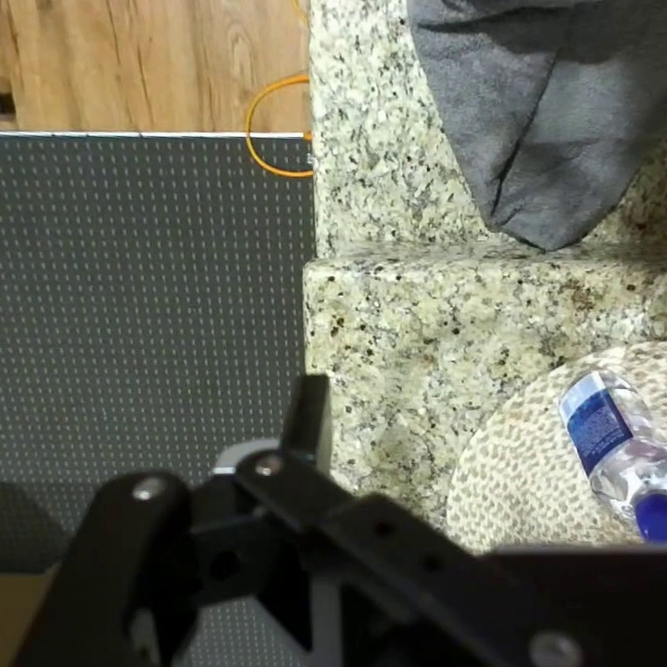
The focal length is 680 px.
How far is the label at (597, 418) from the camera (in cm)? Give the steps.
True size ≈ 4.8 cm
Edges: (568, 436), (616, 408)
Size in the image = sqrt((616 - 568)^2 + (436 - 408)^2) = 56 px
Depth = focal length * true size / size in the image = 680 * 4.8 / 56 = 58.3 cm
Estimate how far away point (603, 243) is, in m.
0.685
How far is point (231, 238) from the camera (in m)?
1.568
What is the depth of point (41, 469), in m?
1.826
